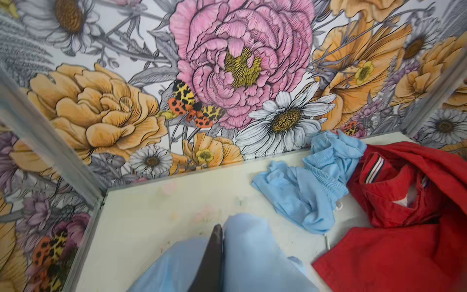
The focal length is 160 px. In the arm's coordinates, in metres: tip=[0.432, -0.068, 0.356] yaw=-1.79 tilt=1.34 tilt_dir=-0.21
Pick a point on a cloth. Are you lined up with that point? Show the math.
Cloth: pixel (247, 252)
Going straight down, the gripper lands: below the picture
Error right in the picture ≈ 0.010 m
Error up in the picture ≈ -0.013 m (measured in the arm's xy plane; from this camera angle, the point appears above the landing spot)
Picture right, in the arm's axes = (cos(yaw), sin(yaw)) = (cos(-1.79), sin(-1.79)) = (-0.217, -0.976)
Picture up, in the arm's axes = (-sin(yaw), cos(yaw)) = (0.976, -0.217)
Move = error right · picture right + error up · picture up = 0.010 · (-0.217, -0.976) + (-0.013) · (0.976, -0.217) = (-0.015, -0.007) m
New position = tip + move = (0.432, -0.068) + (-0.015, -0.007) = (0.417, -0.075) m
Length of the move = √((-0.015)² + (-0.007)²) = 0.017 m
Lined up (within 0.02 m)? 0.017 < 0.02, so yes
